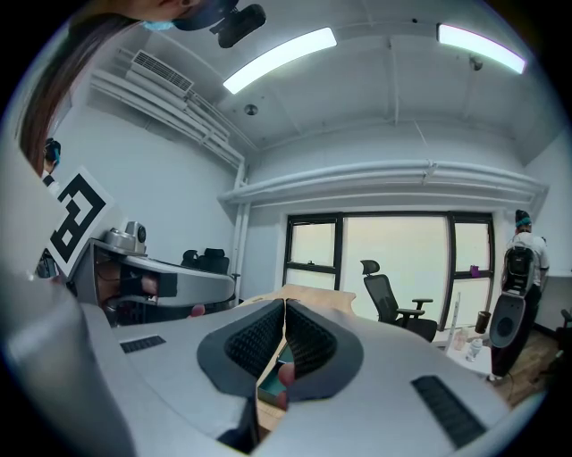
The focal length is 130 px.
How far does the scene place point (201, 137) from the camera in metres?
1.582

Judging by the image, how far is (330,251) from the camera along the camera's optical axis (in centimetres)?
206.2

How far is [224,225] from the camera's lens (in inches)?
93.63

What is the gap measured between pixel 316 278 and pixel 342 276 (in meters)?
0.415

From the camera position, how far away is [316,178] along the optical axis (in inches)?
59.77

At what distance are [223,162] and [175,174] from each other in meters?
0.974

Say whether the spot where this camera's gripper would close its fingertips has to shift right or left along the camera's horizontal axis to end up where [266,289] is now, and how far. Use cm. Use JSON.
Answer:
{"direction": "left", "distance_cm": 32.4}

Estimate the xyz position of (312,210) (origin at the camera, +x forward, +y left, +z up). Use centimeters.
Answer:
(205.2, -40.1, 31.3)

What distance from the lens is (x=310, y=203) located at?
6.614ft

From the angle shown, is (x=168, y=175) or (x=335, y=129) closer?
(x=168, y=175)

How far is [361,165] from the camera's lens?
46.91 inches

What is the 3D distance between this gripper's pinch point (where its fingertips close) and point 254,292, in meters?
2.431

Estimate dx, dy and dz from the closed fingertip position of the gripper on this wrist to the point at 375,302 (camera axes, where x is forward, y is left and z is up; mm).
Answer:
(1026, -922, -686)

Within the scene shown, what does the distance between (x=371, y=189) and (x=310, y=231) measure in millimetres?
1148

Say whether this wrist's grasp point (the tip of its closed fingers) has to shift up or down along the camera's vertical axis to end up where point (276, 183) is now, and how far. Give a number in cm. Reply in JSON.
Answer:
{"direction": "up", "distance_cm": 66.6}

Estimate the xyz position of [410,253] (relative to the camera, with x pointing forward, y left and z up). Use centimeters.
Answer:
(147.2, -173.8, -33.2)

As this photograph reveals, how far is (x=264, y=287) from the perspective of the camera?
84.22 inches

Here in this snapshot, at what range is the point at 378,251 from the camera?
5.608ft

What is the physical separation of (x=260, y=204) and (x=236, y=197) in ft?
1.515

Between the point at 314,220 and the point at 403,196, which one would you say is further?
the point at 314,220

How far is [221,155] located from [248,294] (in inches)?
98.75

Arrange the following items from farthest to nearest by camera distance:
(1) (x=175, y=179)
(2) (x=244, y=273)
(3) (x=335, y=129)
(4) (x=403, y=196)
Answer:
(2) (x=244, y=273) → (3) (x=335, y=129) → (1) (x=175, y=179) → (4) (x=403, y=196)

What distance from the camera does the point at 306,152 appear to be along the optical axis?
201.7 cm

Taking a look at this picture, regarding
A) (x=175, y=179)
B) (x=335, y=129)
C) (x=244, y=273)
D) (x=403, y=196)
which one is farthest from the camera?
(x=244, y=273)

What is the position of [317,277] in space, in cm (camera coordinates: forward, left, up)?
(208.1, -50.4, -76.2)

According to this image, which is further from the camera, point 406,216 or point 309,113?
point 309,113

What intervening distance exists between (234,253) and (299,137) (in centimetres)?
236.0
